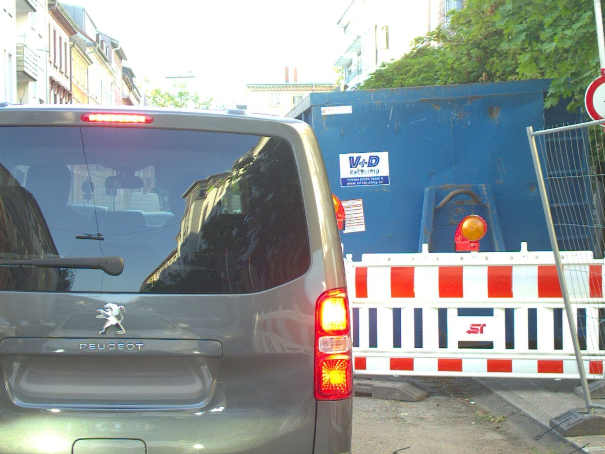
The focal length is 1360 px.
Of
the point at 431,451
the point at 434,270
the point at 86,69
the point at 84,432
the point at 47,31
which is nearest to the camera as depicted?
the point at 84,432

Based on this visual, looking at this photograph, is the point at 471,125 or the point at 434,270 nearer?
the point at 434,270

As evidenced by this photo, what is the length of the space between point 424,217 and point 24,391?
7888 mm

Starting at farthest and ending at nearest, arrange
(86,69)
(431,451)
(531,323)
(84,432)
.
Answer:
1. (86,69)
2. (531,323)
3. (431,451)
4. (84,432)

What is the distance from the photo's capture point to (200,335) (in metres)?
4.83

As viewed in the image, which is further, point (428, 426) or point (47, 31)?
point (47, 31)

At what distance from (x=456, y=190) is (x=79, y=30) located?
58.3 meters

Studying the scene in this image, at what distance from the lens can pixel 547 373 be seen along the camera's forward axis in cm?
1059

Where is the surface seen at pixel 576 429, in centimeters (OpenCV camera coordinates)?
(177, 130, 881)

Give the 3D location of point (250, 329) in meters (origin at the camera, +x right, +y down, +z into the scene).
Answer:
(-0.19, 0.36, 4.86)

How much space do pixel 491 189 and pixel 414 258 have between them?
95cm

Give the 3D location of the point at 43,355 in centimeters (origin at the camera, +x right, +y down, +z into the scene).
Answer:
(-90, 44, 474)

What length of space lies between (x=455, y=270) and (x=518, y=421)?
1384mm

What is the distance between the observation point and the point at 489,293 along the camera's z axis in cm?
1077

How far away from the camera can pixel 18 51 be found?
47.8 m

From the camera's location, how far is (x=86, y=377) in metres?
4.76

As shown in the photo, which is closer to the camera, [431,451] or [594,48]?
[431,451]

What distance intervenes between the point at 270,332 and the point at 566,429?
14.9 feet

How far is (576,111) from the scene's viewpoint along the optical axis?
12.6 metres

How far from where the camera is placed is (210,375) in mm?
4870

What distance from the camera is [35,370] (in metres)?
4.80

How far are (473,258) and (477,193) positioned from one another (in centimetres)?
112

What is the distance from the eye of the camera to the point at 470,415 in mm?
10388
